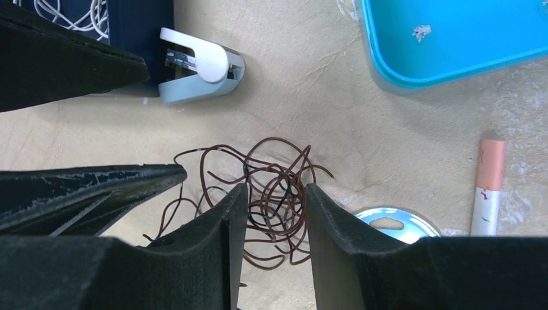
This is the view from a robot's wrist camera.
Q: Panning which way, left or right, would be sensible if you want the blue tray seen at (488, 35) centred in the shot?
A: right
Q: Which way should the camera pan to push the blue tray seen at (488, 35) further from the centre of the view, right or left?
A: left
Q: To centre the marker seen at (494, 146), which direction would be counterproductive to pan, right or left?
A: left
